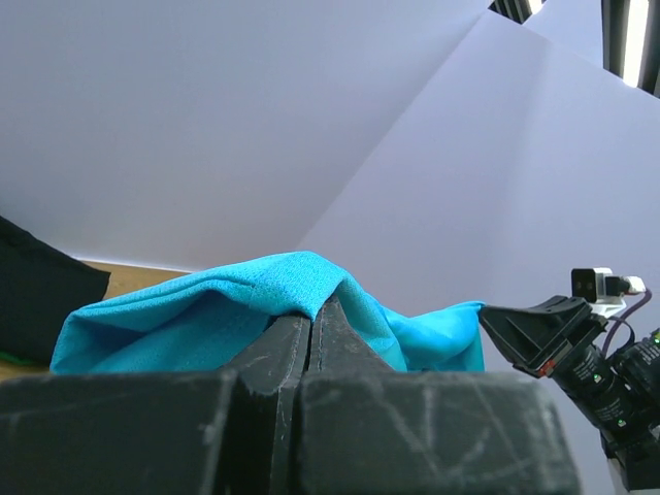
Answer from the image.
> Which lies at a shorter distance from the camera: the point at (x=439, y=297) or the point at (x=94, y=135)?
the point at (x=94, y=135)
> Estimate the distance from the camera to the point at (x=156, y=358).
approximately 143 mm
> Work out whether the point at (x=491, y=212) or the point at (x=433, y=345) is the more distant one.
the point at (x=491, y=212)
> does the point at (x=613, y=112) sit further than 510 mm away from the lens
yes
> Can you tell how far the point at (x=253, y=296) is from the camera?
approximately 119 mm
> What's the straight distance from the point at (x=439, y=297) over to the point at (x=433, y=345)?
approximately 695 mm
